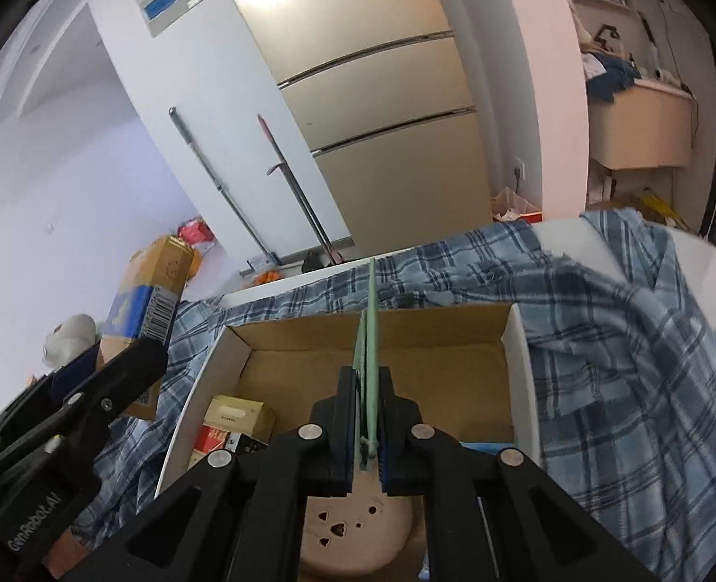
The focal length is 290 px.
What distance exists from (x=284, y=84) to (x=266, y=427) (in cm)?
85.9

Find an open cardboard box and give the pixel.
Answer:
(455, 329)

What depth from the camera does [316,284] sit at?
0.317 m

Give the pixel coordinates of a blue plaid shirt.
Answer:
(622, 362)

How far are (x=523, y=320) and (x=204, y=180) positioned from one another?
1682 mm

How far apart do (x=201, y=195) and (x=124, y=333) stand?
1688 mm

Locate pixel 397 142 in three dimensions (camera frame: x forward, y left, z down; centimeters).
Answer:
(78.8, -11.8, -44.4)

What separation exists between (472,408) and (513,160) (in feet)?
4.345

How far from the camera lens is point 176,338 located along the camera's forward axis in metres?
0.322

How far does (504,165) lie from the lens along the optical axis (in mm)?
1234

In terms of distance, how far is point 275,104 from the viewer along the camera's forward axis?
44.24 inches

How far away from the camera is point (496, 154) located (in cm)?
125.7

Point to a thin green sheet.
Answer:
(371, 315)

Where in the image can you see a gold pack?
(239,415)

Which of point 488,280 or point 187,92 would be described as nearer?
point 488,280

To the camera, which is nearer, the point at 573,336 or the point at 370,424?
the point at 370,424

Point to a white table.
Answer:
(693,253)

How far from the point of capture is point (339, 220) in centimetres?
157.2

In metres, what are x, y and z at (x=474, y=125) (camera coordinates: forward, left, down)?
(0.719, -0.344, -0.496)

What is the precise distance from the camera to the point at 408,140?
781 mm

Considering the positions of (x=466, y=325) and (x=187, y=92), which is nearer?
(x=466, y=325)

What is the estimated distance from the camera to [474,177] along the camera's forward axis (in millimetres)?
846
